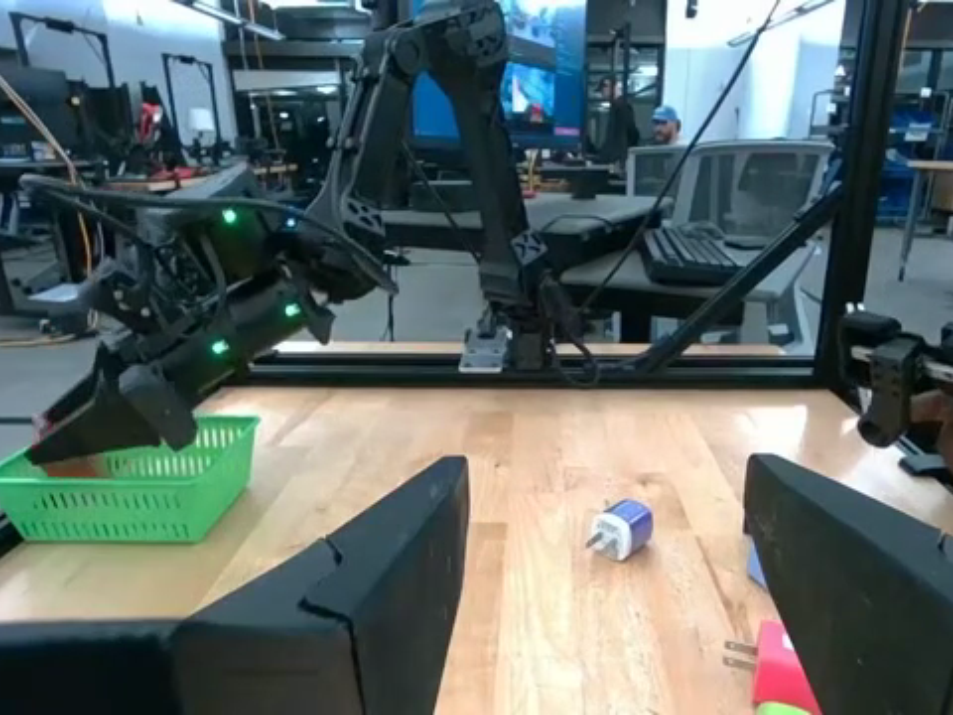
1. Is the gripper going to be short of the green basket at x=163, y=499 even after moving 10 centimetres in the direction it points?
Yes.
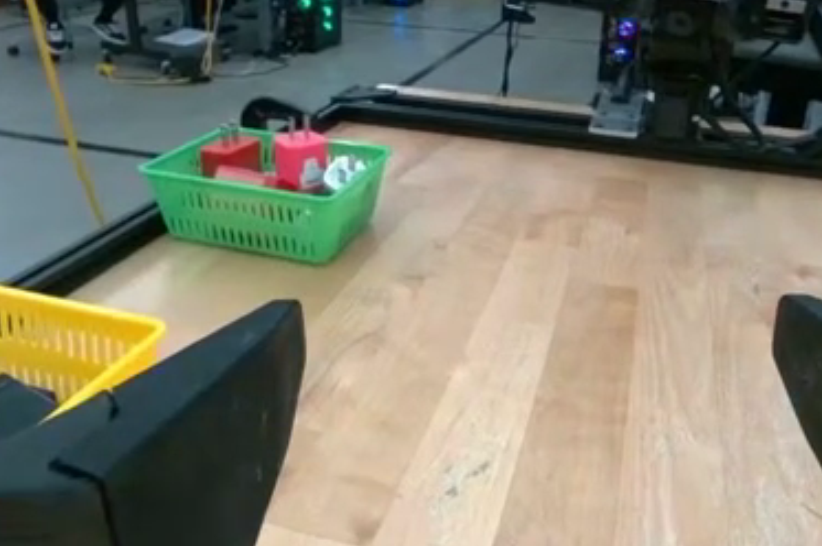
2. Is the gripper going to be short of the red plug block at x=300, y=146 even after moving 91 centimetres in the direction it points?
No.
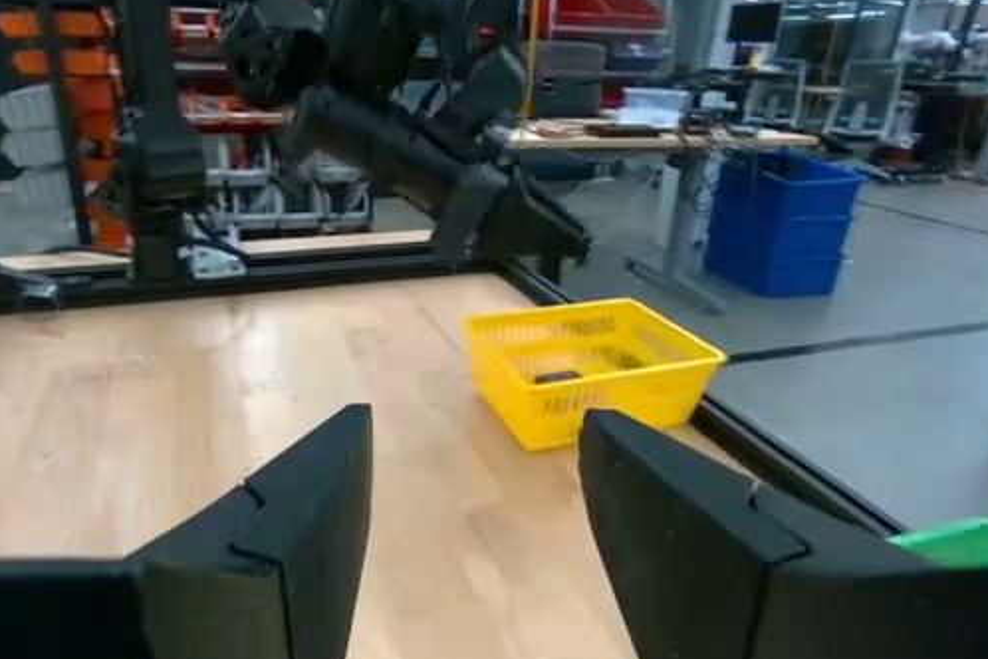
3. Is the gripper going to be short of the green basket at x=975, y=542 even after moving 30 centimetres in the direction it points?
No.
